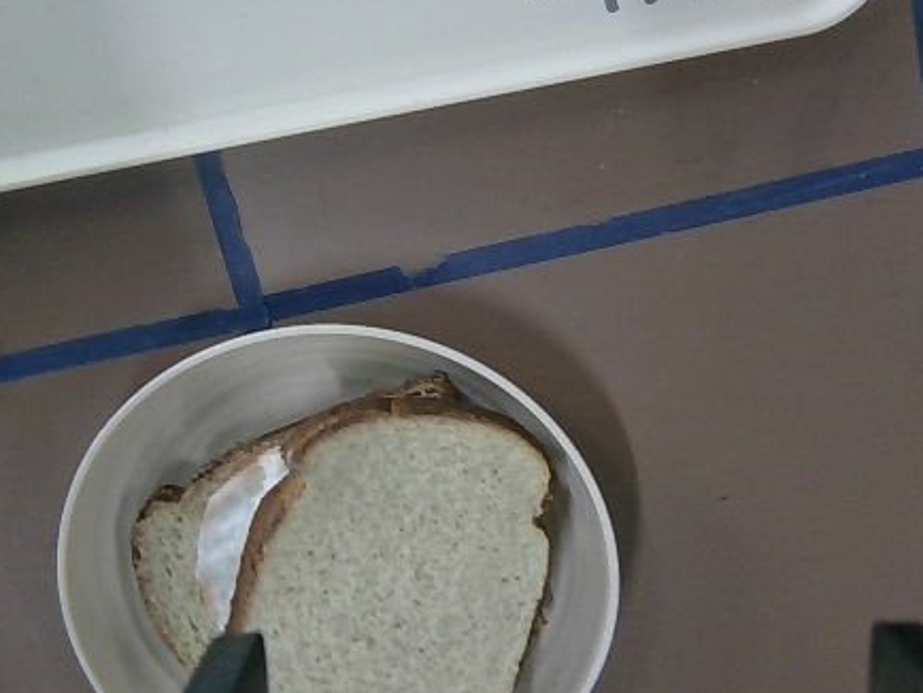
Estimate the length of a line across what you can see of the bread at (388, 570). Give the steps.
Real size ≈ 15.0 cm
Endpoints: (139, 570), (547, 570)
Size in the image = 547 - 139 = 408 px
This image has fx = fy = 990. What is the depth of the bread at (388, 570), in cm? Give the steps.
Distance = focal length * real size / size in the image = 990 * 15.0 / 408 = 36.4 cm
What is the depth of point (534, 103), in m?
0.332
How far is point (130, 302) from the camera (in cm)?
35.2
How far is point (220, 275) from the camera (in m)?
0.350
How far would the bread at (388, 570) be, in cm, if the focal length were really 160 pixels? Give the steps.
Distance = focal length * real size / size in the image = 160 * 15.0 / 408 = 5.9 cm
